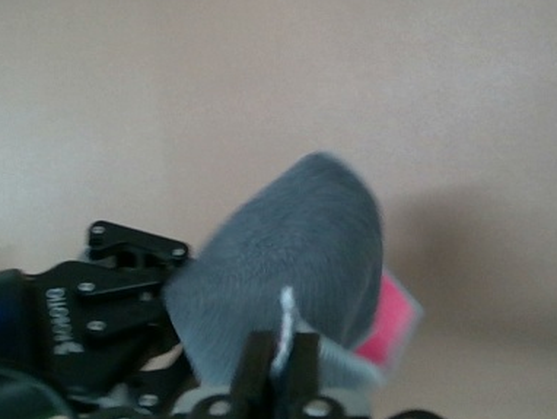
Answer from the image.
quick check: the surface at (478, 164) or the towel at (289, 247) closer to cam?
the towel at (289, 247)
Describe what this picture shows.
Black robotic grippers hold a folded piece of grey fabric with a bright pink patch showing at its side, against a plain beige surface.
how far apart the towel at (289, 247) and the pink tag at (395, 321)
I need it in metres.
~0.112 m
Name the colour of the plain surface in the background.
The background surface is beige.
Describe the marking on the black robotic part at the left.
It has light-coloured lettering printed on it.
